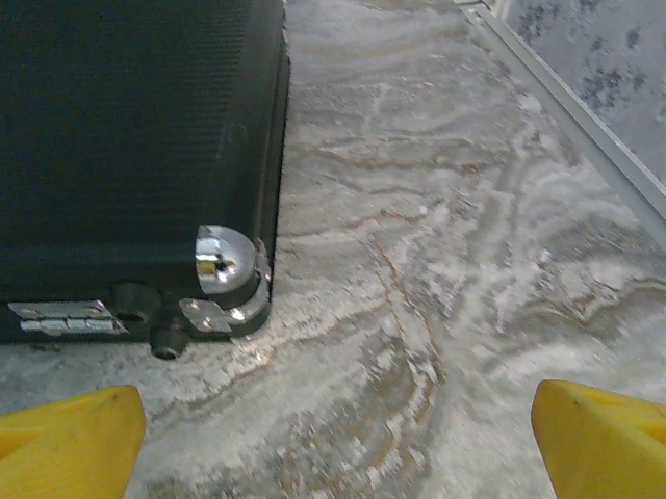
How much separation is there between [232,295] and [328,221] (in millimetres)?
90

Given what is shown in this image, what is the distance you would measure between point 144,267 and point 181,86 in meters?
0.080

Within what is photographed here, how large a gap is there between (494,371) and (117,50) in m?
0.209

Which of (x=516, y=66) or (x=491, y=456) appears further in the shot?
(x=516, y=66)

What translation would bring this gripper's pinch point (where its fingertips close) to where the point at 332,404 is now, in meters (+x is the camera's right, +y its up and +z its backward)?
(-0.002, -0.026, -0.066)

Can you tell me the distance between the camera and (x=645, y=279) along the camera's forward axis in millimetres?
191

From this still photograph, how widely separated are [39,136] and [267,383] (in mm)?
125

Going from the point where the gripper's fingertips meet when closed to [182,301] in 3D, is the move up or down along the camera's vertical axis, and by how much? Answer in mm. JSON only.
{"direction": "up", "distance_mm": 18}

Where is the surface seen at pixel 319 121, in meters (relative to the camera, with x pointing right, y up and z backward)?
(-0.010, 0.082, -0.261)

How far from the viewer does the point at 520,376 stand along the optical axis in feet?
0.542

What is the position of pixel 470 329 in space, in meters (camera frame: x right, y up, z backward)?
(0.059, -0.035, -0.178)

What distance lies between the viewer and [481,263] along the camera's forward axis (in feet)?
0.647

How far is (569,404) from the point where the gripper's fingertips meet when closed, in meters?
0.048

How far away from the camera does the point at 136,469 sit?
0.146 metres

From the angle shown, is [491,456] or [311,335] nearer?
[491,456]

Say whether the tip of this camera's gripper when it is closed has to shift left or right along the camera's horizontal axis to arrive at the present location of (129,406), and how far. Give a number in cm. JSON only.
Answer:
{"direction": "left", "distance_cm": 4.7}

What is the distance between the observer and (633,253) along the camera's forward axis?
200mm

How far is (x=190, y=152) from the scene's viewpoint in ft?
0.467

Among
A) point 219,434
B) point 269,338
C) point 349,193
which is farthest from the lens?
point 349,193

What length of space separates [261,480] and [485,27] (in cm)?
35.9

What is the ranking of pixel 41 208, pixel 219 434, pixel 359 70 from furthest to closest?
pixel 359 70, pixel 219 434, pixel 41 208

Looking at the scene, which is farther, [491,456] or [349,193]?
[349,193]

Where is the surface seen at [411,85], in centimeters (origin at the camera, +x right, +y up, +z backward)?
(5.4, 11.4, -28.4)

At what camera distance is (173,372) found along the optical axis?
167 mm

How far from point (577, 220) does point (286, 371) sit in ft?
0.549

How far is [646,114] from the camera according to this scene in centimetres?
28.8

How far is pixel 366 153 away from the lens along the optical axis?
244 millimetres
